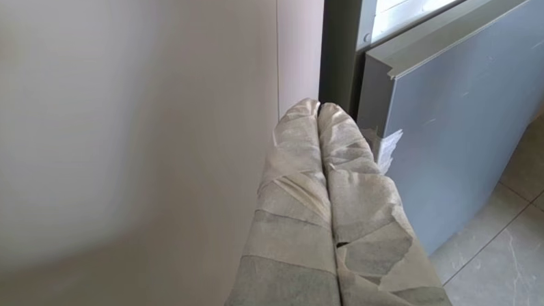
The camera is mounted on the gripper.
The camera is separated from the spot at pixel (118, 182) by 43.6 cm.
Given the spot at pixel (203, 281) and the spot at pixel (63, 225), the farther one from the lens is the spot at pixel (203, 281).
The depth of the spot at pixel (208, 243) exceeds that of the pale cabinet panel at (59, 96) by 27.0 cm.
